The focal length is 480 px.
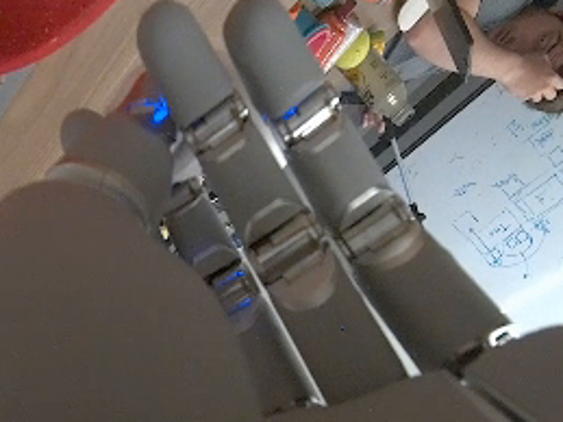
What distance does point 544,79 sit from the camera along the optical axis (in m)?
1.380

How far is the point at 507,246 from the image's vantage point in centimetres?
191.2

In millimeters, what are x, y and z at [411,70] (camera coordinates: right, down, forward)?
(326, -336, 1505)

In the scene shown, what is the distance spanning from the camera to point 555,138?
6.175 feet

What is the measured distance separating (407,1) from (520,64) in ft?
1.438

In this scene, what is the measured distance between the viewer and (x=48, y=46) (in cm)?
21.9

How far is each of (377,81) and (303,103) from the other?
0.874 meters

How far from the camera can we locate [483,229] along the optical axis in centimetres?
192.8

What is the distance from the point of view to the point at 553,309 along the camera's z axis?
6.201 ft

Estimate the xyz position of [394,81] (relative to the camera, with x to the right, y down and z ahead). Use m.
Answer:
(0.183, -0.202, 0.970)

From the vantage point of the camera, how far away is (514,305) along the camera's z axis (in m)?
1.913

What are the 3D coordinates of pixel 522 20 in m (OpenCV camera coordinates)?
(0.545, -0.402, 1.411)

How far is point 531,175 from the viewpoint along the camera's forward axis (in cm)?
189.7

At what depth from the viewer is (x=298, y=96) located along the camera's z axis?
4.77 inches
